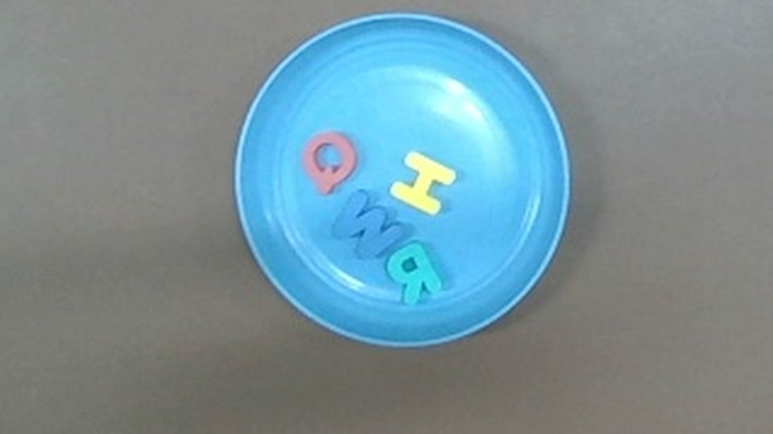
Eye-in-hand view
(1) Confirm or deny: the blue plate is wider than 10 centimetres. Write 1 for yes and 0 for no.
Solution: 1
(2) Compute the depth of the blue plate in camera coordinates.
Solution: Roughly 57.2 centimetres from the viewpoint.
